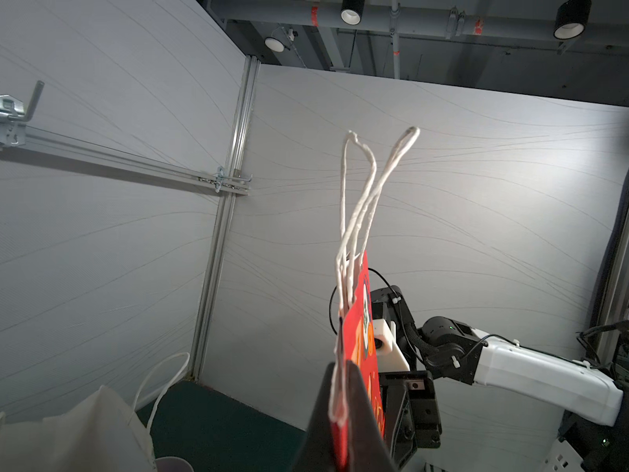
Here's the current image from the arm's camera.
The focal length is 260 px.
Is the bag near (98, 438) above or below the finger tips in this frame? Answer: below
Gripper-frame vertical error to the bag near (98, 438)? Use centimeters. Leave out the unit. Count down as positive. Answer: 29
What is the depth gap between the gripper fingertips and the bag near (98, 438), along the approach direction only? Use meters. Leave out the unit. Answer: 0.13
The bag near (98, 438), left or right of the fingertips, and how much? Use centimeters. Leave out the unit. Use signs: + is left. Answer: 31
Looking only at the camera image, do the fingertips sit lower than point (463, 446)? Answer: no
